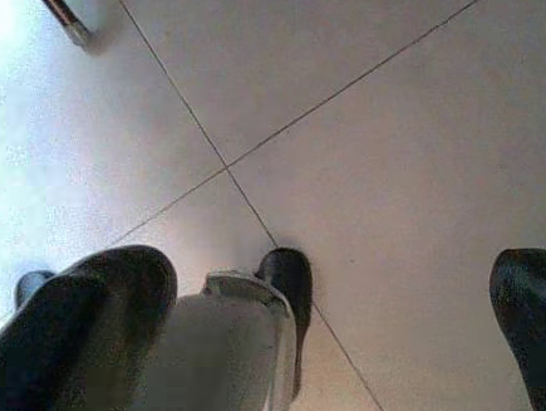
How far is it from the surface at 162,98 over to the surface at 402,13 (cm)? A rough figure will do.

About 31 cm apart.

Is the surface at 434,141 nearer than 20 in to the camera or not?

no

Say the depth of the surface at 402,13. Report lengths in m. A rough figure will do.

Somewhere near 0.61 m.

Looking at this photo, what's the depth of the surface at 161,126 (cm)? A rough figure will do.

64 cm from the camera.

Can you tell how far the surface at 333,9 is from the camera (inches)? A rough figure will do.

24 in from the camera.

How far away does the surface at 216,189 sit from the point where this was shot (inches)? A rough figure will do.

25 in from the camera.

